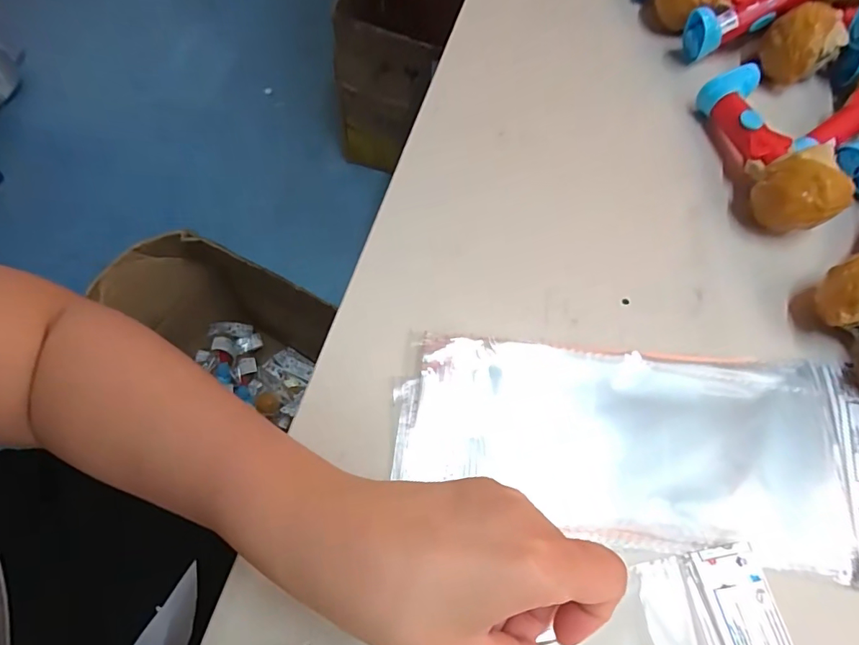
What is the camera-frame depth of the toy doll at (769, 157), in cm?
30.9
